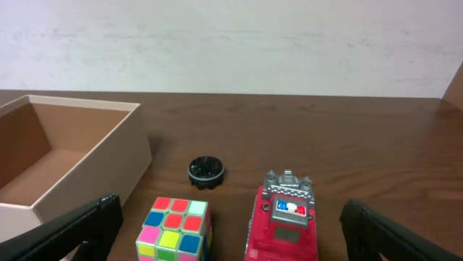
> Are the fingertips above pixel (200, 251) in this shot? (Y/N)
Y
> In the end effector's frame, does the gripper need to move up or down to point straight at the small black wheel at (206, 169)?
down
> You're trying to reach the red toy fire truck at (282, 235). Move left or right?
right
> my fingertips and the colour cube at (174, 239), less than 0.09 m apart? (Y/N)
N
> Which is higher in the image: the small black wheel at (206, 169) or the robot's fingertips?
the small black wheel at (206, 169)
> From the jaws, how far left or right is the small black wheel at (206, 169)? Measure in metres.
0.035 m left
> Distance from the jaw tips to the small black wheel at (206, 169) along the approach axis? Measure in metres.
around 0.216 m
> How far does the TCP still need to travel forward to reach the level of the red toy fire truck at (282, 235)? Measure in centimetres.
around 8.0 cm
